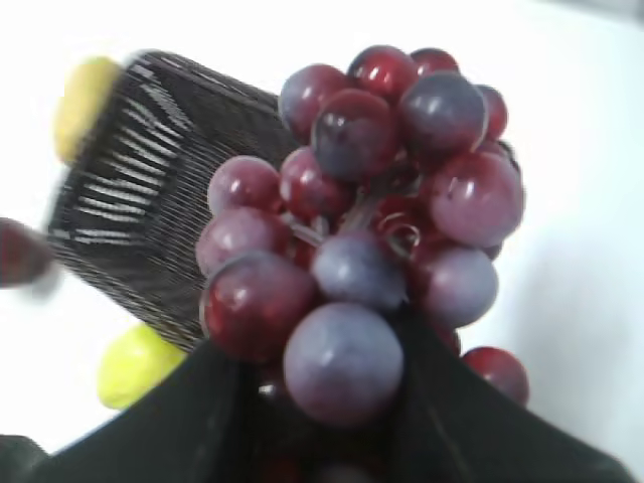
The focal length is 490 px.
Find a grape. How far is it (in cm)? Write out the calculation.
Location: (343, 356)
Edge pixels: (315, 420), (370, 311)
Apparent size = sqrt((370 - 315)**2 + (420 - 311)**2) = 122 px
Actual size ~ 1.9 cm
Distance = focal length * actual size / apparent size = 490 * 1.9 / 122 = 7.6 cm
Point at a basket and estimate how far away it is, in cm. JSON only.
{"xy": [175, 118], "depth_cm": 45.5}
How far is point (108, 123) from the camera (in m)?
0.406
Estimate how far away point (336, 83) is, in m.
0.118
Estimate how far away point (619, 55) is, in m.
0.407
